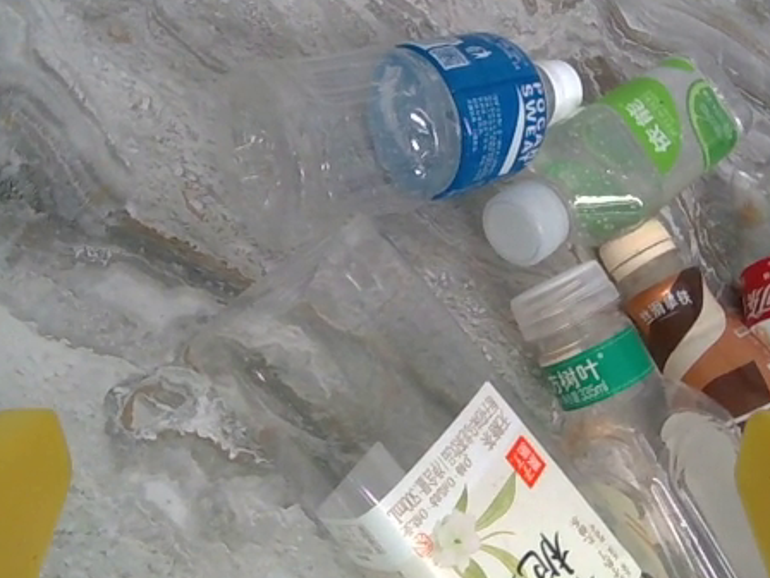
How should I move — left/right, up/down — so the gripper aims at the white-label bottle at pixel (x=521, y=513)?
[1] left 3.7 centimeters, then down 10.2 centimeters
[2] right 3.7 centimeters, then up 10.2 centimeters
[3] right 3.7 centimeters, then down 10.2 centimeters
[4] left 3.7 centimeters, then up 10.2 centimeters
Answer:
[3] right 3.7 centimeters, then down 10.2 centimeters
